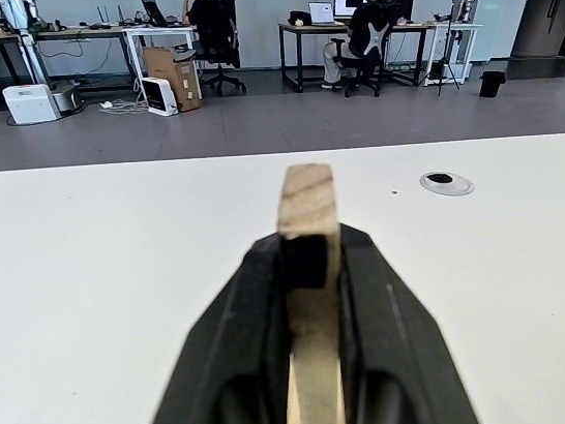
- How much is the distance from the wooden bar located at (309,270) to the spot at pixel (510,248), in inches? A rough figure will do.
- 10 in
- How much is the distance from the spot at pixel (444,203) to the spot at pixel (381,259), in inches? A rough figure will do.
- 11 in
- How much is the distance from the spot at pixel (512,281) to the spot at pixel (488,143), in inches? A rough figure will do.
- 12 in
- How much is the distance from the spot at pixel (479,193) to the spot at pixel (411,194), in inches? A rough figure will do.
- 3 in
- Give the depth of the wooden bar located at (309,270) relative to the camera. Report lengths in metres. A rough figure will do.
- 0.07 m
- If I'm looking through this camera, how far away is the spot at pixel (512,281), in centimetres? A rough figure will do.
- 22 cm
